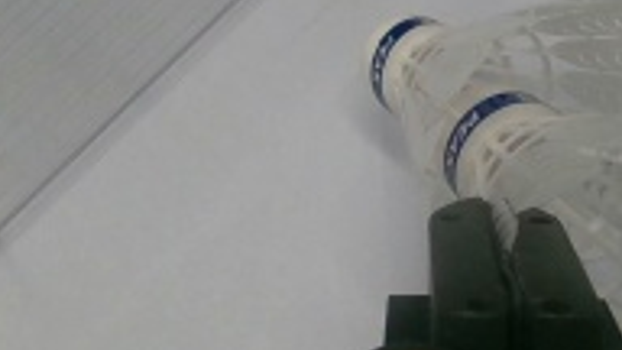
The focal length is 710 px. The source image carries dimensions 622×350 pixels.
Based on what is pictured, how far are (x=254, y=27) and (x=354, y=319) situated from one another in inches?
4.39

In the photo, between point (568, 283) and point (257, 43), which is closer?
point (568, 283)

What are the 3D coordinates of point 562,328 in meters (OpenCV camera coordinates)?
(0.027, 0.017, 0.073)

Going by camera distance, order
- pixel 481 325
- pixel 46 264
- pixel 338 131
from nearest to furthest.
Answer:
pixel 481 325, pixel 338 131, pixel 46 264

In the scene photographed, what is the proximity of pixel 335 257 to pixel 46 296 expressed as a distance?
0.090m

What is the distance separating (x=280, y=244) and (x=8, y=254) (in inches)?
3.67

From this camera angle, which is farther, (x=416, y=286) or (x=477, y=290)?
(x=416, y=286)

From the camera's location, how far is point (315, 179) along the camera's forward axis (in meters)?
0.196

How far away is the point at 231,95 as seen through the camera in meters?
0.227

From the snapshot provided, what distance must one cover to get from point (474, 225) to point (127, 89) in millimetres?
170

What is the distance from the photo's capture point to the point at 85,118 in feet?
0.814

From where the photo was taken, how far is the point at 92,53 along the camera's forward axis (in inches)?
10.42

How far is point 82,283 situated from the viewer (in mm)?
212

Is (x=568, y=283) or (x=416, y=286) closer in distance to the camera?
(x=568, y=283)

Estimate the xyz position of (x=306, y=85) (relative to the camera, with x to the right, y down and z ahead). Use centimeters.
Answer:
(-0.1, -2.6, 21.6)

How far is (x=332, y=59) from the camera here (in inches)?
8.56

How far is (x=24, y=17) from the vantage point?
29.3 centimetres

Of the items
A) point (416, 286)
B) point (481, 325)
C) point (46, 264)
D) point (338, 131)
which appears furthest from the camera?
point (46, 264)

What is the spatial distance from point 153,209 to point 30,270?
0.138ft

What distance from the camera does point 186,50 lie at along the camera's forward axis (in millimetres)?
246

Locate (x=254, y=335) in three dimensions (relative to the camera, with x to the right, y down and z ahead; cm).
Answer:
(-1.4, 4.0, 17.9)

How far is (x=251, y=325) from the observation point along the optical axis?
18.1cm
